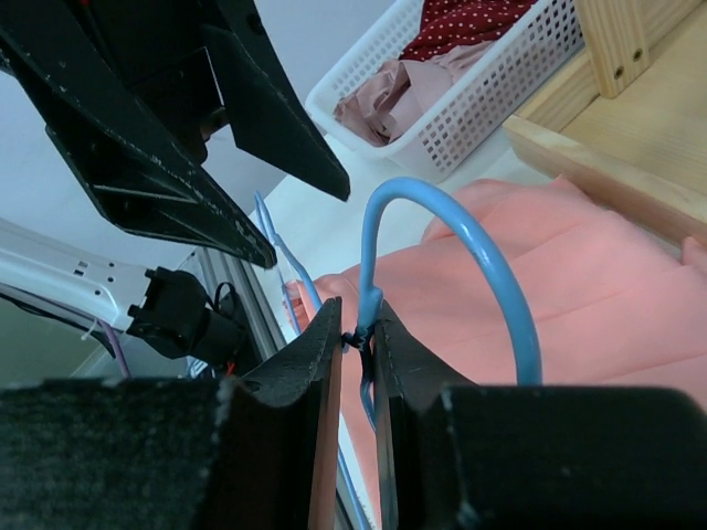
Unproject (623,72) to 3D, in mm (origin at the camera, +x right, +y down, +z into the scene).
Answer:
(194, -129, 329)

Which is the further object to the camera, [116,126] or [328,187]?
[328,187]

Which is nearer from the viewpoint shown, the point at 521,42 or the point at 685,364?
the point at 685,364

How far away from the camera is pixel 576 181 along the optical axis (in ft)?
1.072

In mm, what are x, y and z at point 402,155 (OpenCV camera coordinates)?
(28, -75, 364)

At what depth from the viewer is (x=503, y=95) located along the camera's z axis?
1.197 feet

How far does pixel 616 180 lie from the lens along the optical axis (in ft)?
0.944

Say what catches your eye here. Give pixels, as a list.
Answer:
- single hanger [425,190]

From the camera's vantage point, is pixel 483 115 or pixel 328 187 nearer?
pixel 328 187

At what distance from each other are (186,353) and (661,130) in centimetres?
46.9

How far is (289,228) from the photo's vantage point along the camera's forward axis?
52.0cm

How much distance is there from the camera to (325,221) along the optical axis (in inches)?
19.16

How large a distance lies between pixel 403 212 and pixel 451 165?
2.58 inches

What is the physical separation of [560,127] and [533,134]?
0.103 ft

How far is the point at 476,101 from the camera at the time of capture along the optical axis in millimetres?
354

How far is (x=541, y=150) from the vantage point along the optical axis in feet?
1.100

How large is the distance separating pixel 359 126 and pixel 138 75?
278mm

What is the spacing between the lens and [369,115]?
43.2 centimetres
